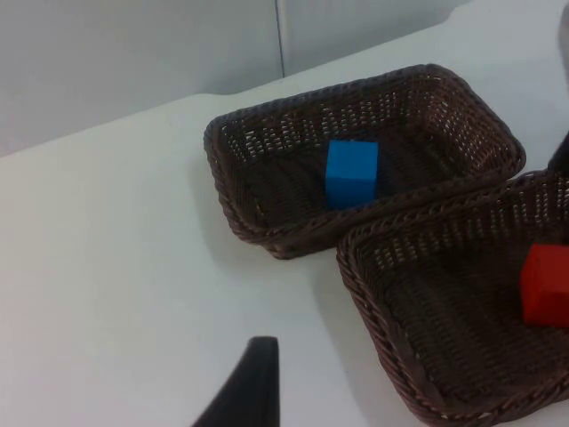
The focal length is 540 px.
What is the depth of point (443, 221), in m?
0.501
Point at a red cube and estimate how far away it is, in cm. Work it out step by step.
Location: (544, 280)
Endpoints: (544, 245), (544, 325)
Size in pixels = 325 - 245 = 80 px
Real size ≈ 6.8 cm
Depth = focal length * real size / size in pixels = 540 * 6.8 / 80 = 45.9 cm
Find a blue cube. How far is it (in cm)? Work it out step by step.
Location: (352, 159)
Endpoints: (325, 174), (376, 176)
Size in pixels = sqrt((376 - 325)^2 + (176 - 174)^2) = 51 px
Real size ≈ 4.9 cm
Depth = focal length * real size / size in pixels = 540 * 4.9 / 51 = 51.9 cm
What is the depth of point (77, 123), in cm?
70.5
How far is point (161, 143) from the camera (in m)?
0.684
